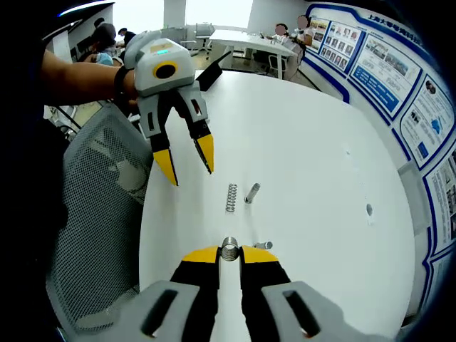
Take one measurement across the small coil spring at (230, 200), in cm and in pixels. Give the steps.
Physical size: about 5.4 cm
Edges: (229, 212), (232, 184)
Size in pixels = sqrt((232 - 229)^2 + (212 - 184)^2) = 28 px
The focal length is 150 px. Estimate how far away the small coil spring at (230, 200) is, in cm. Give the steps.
Distance from the camera = focal length * physical size / size in pixels = 150 * 5.4 / 28 = 28.9 cm
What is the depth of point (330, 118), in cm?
50.4
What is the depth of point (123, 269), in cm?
18.4
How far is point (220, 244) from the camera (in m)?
0.23
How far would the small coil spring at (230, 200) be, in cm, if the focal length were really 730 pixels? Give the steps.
Distance from the camera = focal length * physical size / size in pixels = 730 * 5.4 / 28 = 140.8 cm
